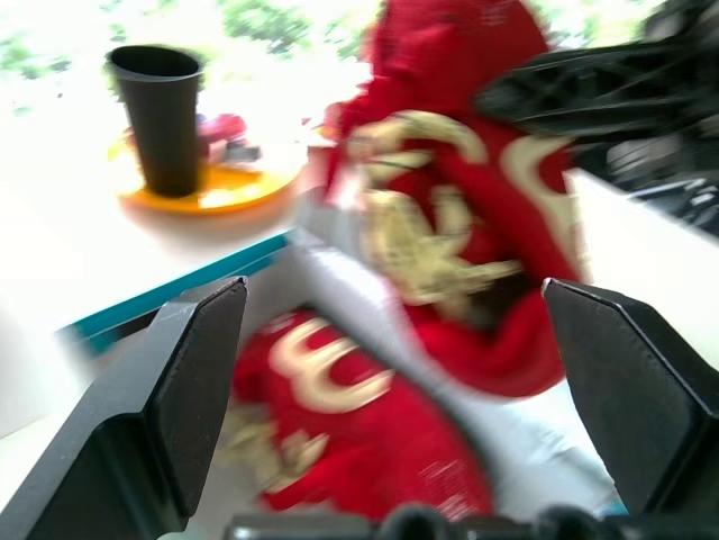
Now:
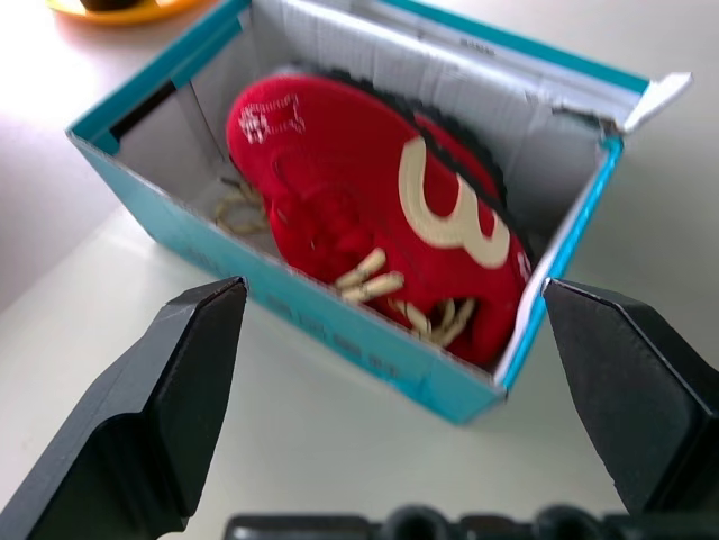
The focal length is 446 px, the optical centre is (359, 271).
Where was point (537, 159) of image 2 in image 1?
hidden
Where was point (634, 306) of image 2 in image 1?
on the gripper
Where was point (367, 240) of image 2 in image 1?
moved
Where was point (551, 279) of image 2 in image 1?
on the gripper
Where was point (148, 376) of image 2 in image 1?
on the gripper
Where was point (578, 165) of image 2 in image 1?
out of view
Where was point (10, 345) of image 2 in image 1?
hidden
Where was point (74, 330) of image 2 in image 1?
hidden
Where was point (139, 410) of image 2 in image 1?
on the gripper
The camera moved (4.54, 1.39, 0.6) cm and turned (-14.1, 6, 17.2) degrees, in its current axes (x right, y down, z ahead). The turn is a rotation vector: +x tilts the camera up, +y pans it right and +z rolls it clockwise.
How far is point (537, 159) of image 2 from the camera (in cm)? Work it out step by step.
In image 1: hidden, so can't triangulate
Depth by eye ≈ 21.3 cm
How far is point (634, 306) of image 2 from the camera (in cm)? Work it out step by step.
In image 1: it moves with the camera, so can't triangulate
Depth by eye ≈ 7.8 cm
